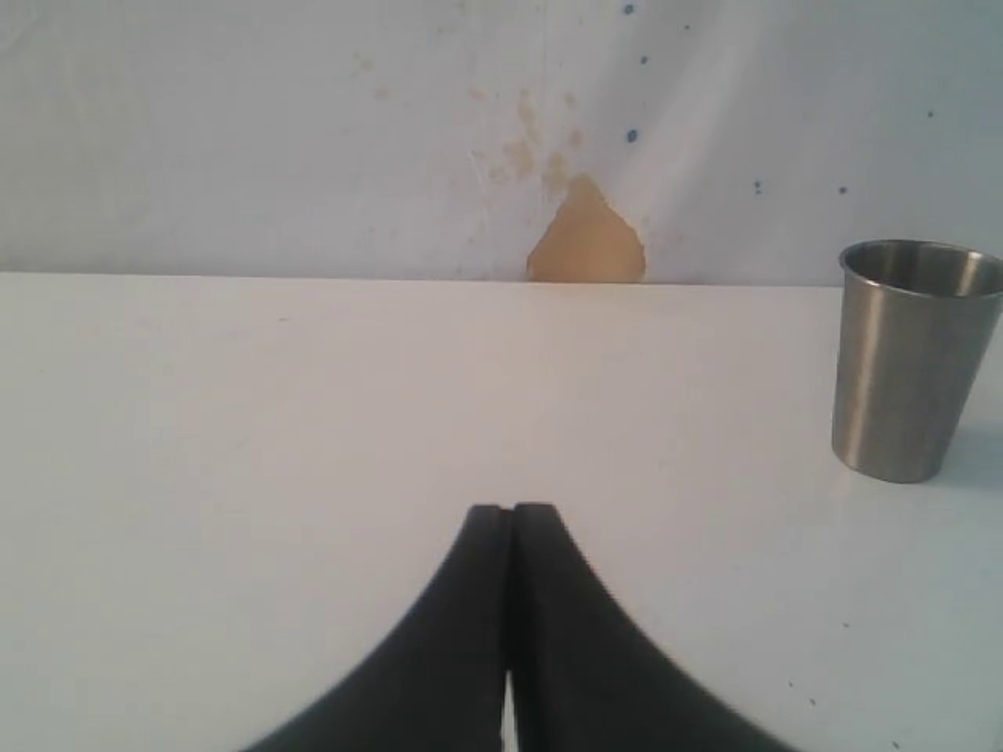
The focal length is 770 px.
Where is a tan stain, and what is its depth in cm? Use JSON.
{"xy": [586, 243], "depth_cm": 69.1}
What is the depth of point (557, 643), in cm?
7.8
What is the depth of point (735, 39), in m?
0.610
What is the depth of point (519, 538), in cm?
10.2
